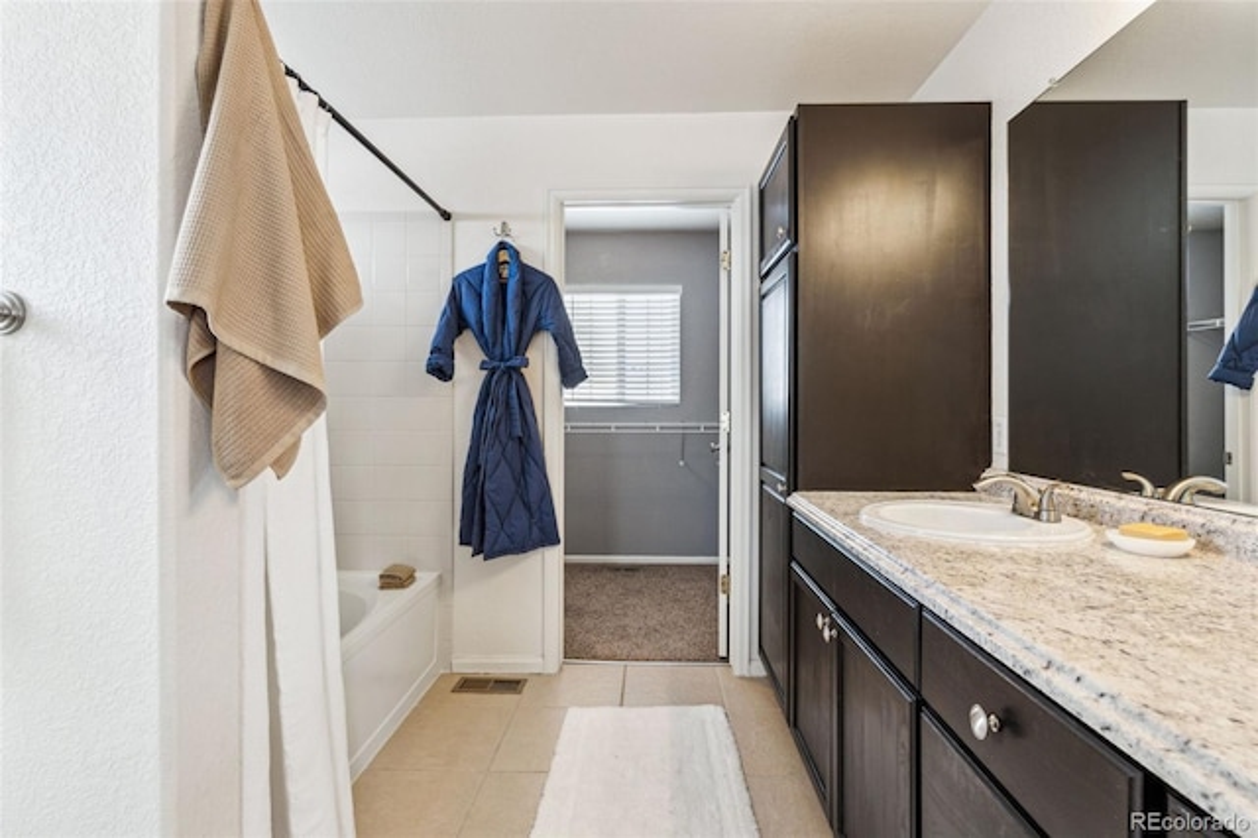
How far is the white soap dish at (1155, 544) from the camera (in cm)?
94.5
